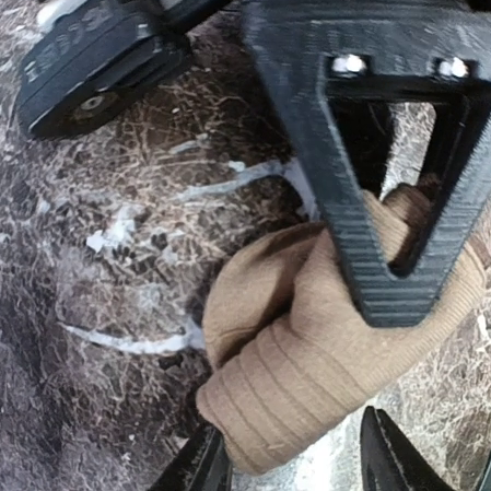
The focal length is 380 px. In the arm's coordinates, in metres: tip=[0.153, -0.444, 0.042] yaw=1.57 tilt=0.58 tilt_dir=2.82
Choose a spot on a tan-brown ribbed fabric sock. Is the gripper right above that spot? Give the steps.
Tan-brown ribbed fabric sock: at (299, 360)
Spot straight below the gripper: (296, 428)
Gap right in the picture ≈ 0.000 m
Gap up in the picture ≈ 0.021 m
Picture right, in the arm's axes = (cos(yaw), sin(yaw)) = (cos(1.57), sin(1.57)) = (0.001, 1.000)
Picture up, in the arm's axes = (-sin(yaw), cos(yaw)) = (-1.000, 0.001)
Move = gap right × picture right + gap up × picture up = 0.000 × (0.001, 1.000) + 0.021 × (-1.000, 0.001) = (-0.021, 0.000) m
Target = tip + move = (0.153, -0.444) + (-0.021, 0.000) = (0.132, -0.444) m
Length of the move = √((-0.021)² + 0.000²) = 0.021 m
Lined up (within 0.02 m)? 0.021 ≥ 0.02, so no
